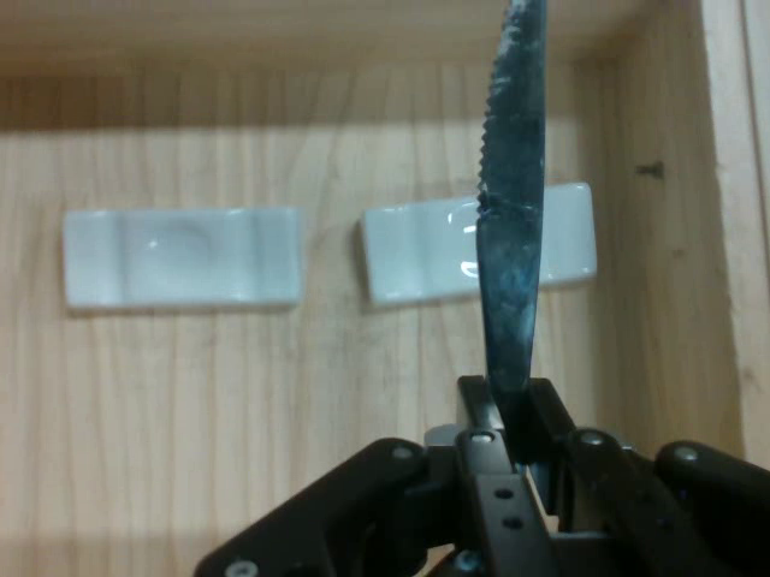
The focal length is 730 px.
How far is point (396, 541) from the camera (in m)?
0.13
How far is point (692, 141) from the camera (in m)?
0.29
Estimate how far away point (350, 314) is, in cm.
34.6
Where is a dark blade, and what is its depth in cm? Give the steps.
Location: (509, 228)
Edges: (480, 214), (541, 217)
Span in the image = √((541 - 480)² + (217 - 214)²) = 61 px
True span ≈ 1.4 cm
Distance from the camera = focal length · true span / span in the image = 730 · 1.4 / 61 = 16.8 cm
